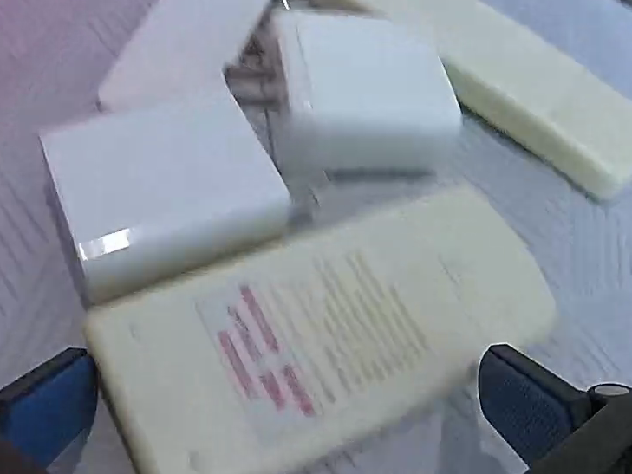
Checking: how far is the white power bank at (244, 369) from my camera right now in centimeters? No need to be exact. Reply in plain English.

Roughly 15cm.

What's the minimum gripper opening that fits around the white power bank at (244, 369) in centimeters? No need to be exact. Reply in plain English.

I'd estimate 5cm.

